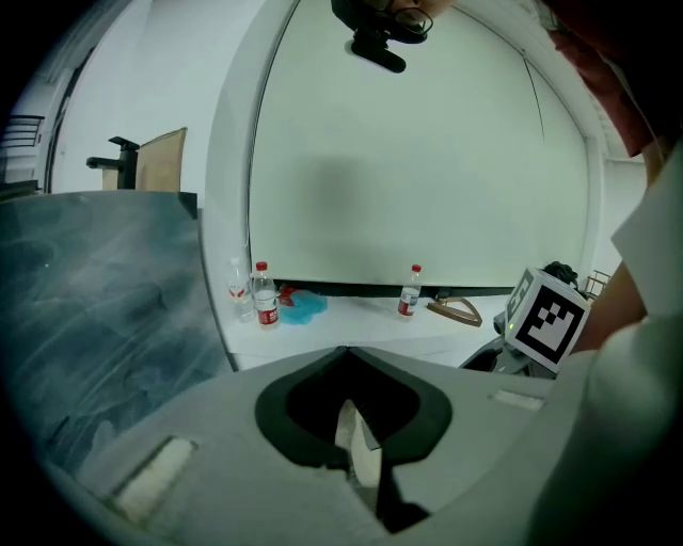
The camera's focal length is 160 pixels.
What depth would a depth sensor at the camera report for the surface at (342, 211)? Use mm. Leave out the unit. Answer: 551
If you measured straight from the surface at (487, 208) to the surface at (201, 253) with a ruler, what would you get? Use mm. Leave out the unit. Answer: 1093
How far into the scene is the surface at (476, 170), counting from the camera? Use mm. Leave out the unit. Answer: 515
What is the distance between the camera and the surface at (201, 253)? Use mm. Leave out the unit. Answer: 332
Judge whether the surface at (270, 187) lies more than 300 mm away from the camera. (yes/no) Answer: yes
